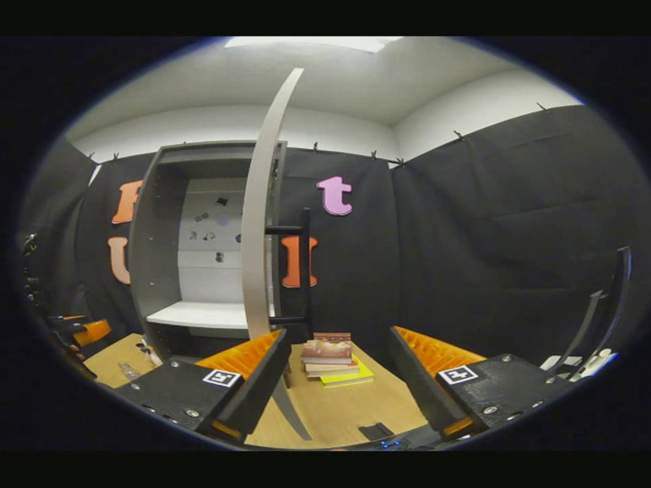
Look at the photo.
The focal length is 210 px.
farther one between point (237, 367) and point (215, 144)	point (215, 144)
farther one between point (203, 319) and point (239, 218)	point (239, 218)
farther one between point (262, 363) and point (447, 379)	point (262, 363)
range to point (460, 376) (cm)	5.2
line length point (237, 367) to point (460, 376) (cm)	11.2
